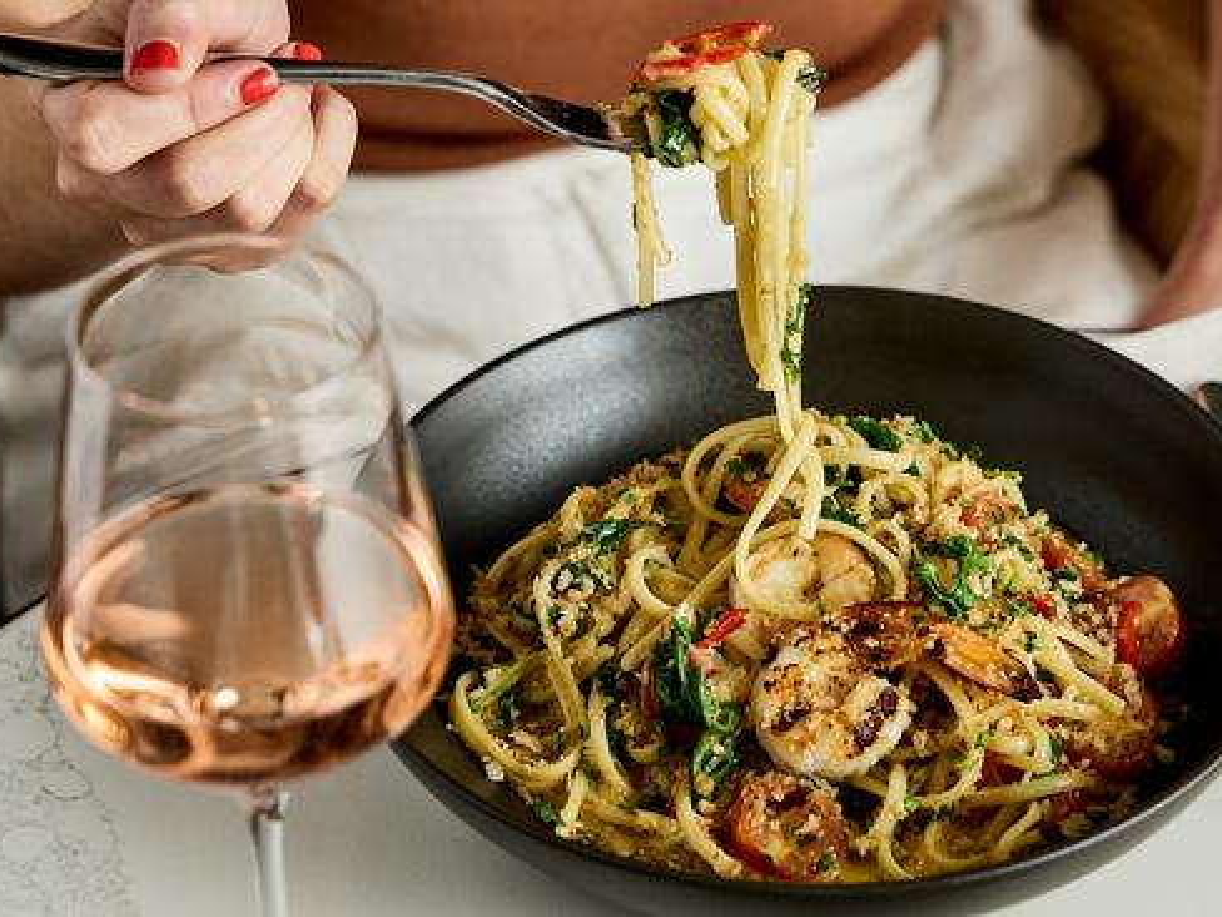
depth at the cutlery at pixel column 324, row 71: 74.4 centimeters
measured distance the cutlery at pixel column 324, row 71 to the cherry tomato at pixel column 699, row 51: 10.1 centimeters
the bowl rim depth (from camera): 67.6 centimeters
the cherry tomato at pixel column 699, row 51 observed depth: 78.3 centimeters
